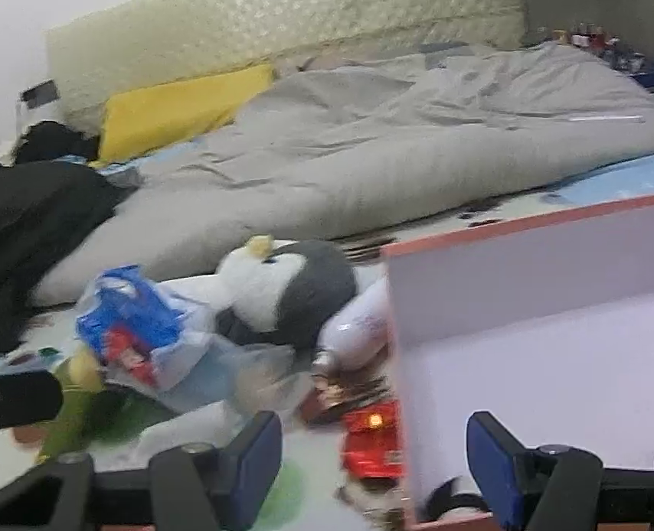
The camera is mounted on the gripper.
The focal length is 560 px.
Is the surface at column 102, row 90 further away from the camera than the surface at column 447, row 402? (Y/N)
Y.
Now determine: the surface at column 17, row 61 or the surface at column 449, row 346, which is farther from the camera?
I'd go with the surface at column 17, row 61.
Depth estimate for the surface at column 442, row 245, please. Answer in millimeters.
Looks like 546 mm.
Report the point-to-point distance between the surface at column 442, row 245 and the surface at column 449, row 346. Answer in millimeters.
About 110 mm.
Where along the depth axis is the surface at column 184, row 350, counting from the camera in millimeters?
Depth: 484 mm.
